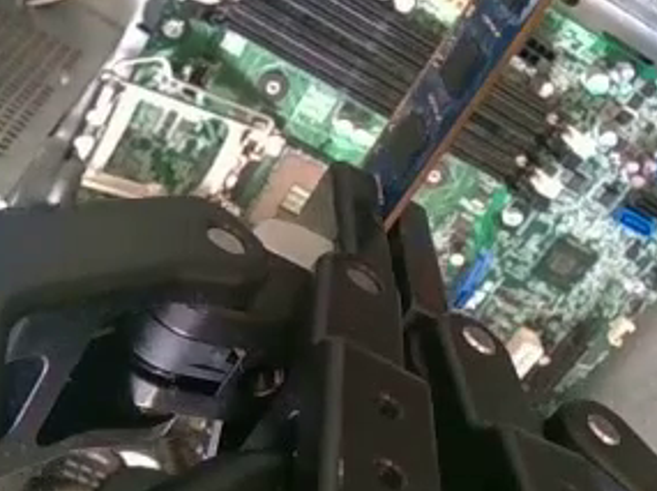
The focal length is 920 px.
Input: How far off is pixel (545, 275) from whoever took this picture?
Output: ~39.7 centimeters
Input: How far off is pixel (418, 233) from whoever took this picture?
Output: ~14.7 centimeters
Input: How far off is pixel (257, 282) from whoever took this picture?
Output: ~11.3 centimeters
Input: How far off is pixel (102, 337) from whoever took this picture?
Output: ~10.6 centimeters
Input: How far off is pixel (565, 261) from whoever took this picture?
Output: ~39.4 centimeters
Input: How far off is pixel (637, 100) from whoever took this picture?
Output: ~35.9 centimeters
